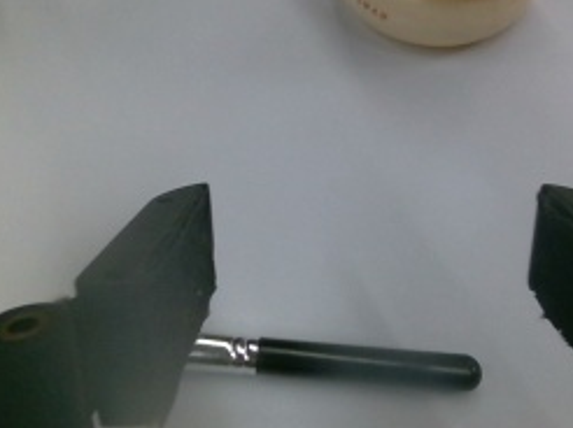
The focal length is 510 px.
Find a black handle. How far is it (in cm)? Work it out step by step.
Position in the image: (446, 371)
Endpoints: (260, 355), (480, 373)
Span in the image = √((480 − 260)² + (373 − 355)²) = 221 px
Actual span ≈ 7.2 cm
Depth = focal length × actual span ÷ span in the image = 510 × 7.2 ÷ 221 = 16.6 cm
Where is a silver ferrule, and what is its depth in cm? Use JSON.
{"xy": [222, 352], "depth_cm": 16.7}
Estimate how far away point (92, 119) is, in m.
0.23
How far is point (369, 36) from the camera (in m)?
0.25
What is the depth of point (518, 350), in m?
0.18
